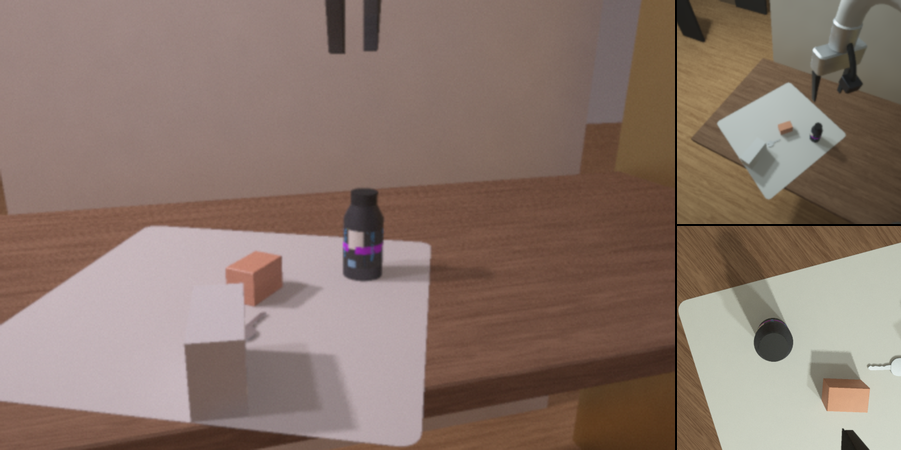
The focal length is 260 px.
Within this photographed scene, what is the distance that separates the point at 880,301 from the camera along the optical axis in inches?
14.25

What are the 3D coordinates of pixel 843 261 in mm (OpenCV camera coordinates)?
(72, -102, 350)

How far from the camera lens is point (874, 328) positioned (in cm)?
36.7

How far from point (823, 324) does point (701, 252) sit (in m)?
0.189

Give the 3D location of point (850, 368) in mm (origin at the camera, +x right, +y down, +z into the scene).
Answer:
(88, 44, 374)

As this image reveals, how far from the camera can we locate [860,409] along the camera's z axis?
1.134 ft

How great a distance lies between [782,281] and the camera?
34.8 centimetres

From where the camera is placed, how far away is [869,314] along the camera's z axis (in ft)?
1.194

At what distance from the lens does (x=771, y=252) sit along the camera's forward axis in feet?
1.121

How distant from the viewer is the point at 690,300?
344mm

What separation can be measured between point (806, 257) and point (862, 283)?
8.4cm

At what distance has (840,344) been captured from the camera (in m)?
0.368

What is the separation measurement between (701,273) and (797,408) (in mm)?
232

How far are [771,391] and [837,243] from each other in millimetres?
221

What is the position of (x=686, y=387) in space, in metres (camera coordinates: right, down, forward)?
(-0.146, 0.071, 0.363)

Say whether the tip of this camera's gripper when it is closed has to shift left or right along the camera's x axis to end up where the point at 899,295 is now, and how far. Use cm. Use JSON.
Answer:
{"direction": "right", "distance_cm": 16.8}

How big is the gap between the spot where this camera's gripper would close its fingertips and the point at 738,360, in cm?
24.4

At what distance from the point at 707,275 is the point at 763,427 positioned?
230 millimetres

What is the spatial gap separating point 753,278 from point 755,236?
5.4 centimetres

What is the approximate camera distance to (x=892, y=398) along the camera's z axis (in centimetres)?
38.6

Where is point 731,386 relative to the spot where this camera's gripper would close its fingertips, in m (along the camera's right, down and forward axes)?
(-0.064, 0.019, 0.243)
